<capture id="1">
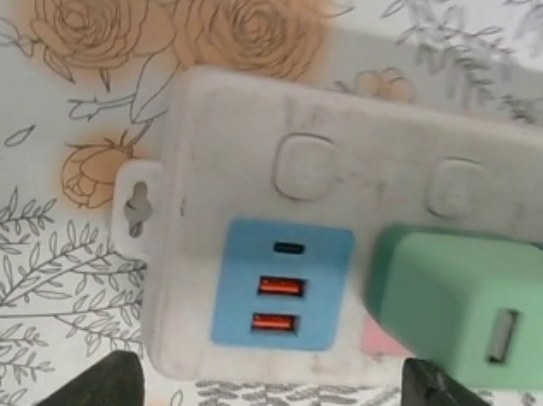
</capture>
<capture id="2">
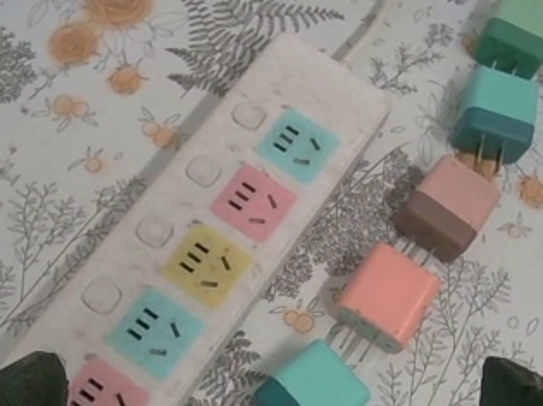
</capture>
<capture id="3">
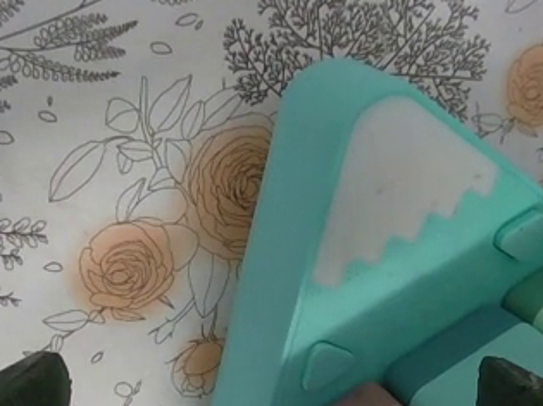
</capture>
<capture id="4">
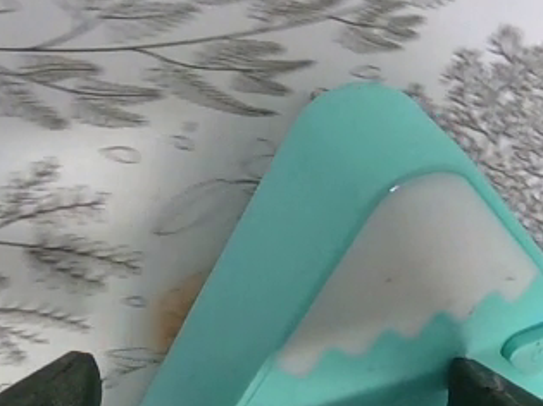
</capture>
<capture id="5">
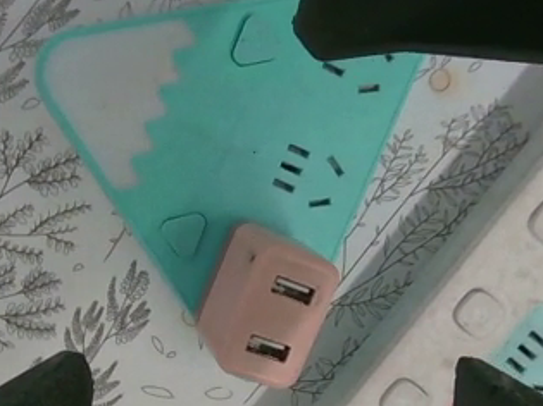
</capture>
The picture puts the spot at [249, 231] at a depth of 0.206 m.
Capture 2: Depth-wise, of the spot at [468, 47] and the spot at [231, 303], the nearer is the spot at [231, 303].
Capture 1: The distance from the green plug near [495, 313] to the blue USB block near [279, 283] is 0.057 m.
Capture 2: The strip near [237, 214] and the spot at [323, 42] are 0.147 m apart.
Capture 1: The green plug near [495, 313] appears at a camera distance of 0.136 m.
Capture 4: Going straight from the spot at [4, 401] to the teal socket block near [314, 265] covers 0.057 m.
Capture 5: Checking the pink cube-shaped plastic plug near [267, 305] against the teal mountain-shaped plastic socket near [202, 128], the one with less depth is the pink cube-shaped plastic plug.
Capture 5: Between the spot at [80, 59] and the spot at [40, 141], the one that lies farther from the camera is the spot at [40, 141].
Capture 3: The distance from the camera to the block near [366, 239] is 0.166 m.
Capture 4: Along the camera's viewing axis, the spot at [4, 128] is 0.137 m out.
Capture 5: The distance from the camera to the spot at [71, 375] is 0.131 m.
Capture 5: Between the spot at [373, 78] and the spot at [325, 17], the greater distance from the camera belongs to the spot at [373, 78].
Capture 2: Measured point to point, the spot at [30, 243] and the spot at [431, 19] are 0.288 m apart.
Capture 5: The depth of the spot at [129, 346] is 0.266 m.
